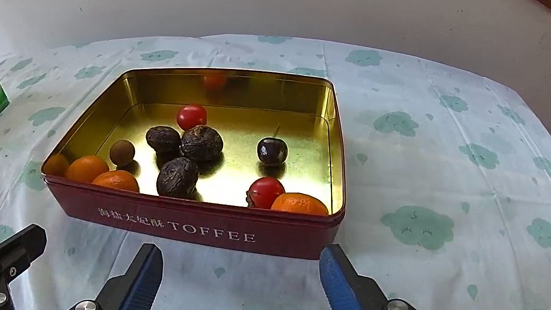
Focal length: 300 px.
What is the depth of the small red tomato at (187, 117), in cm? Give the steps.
True size ~ 3.1 cm
Opposite edges: (177, 120), (206, 112)
Size in the image = sqrt((206 - 177)**2 + (120 - 112)**2) = 30 px
Depth = focal length * true size / size in the image = 300 * 3.1 / 30 = 31.0 cm
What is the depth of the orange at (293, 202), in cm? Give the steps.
True size ~ 3.4 cm
Opposite edges: (275, 200), (325, 206)
Size in the image = sqrt((325 - 275)**2 + (206 - 200)**2) = 50 px
Depth = focal length * true size / size in the image = 300 * 3.4 / 50 = 20.4 cm
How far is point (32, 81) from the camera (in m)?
0.45
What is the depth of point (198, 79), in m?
0.32
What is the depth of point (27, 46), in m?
0.72
